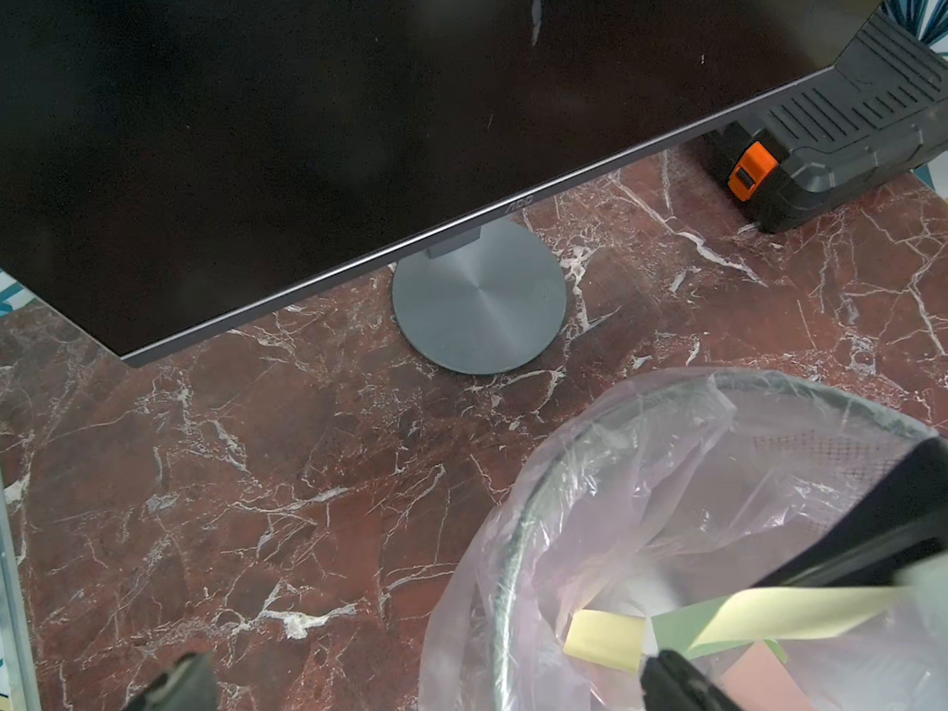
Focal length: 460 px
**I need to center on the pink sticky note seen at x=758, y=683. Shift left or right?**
Right.

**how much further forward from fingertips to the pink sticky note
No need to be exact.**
4 inches.

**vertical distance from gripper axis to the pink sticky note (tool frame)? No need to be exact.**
6 inches down.

